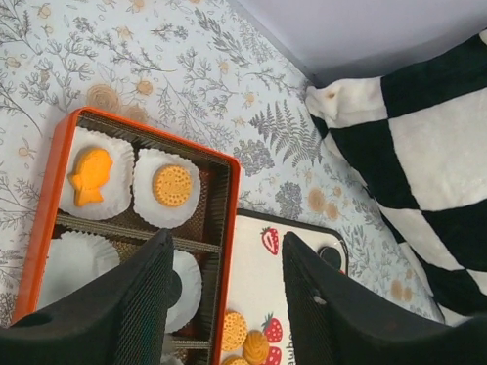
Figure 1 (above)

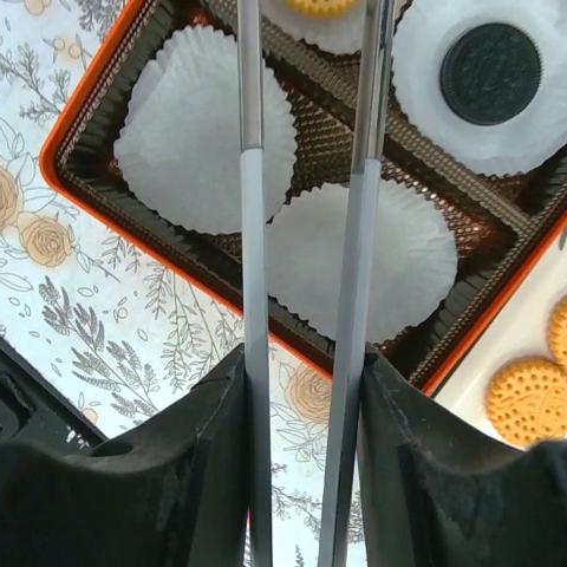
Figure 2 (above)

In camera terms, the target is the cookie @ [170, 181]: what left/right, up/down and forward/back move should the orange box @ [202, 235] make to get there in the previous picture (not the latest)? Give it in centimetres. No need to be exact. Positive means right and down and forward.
(-4, -6, -2)
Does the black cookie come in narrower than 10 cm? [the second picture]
yes
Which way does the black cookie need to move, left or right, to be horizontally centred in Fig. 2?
left
